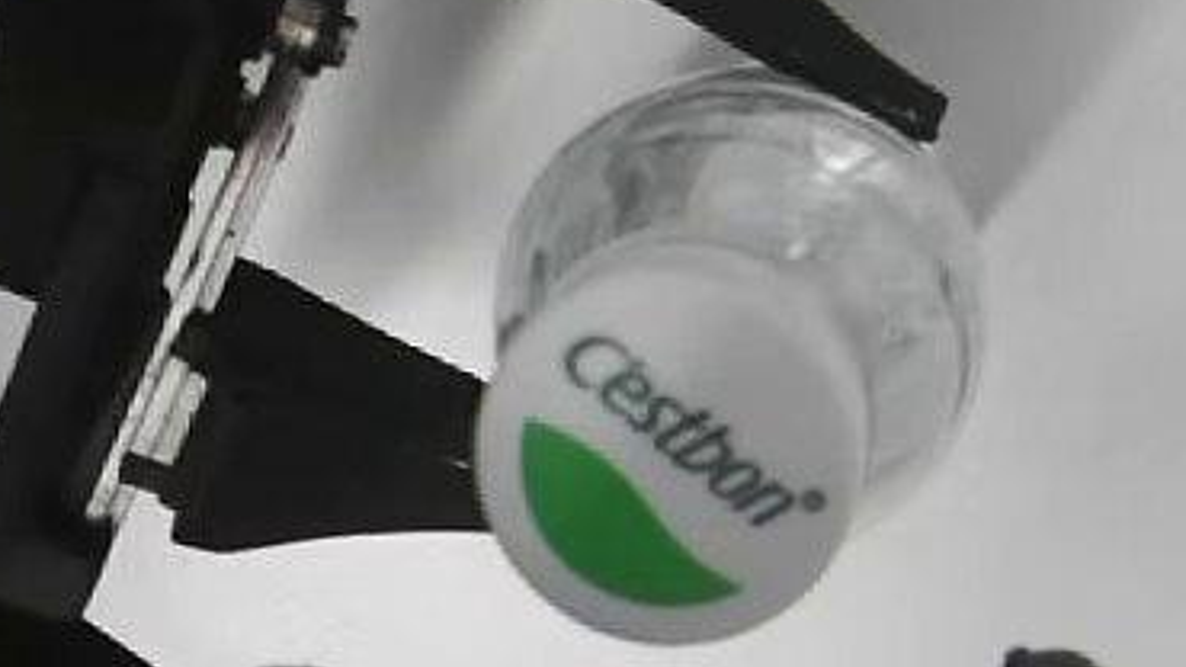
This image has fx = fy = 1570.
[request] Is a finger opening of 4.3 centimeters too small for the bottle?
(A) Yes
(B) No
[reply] A
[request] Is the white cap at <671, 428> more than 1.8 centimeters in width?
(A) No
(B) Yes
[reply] B
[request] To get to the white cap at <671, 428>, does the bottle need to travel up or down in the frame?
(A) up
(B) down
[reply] B
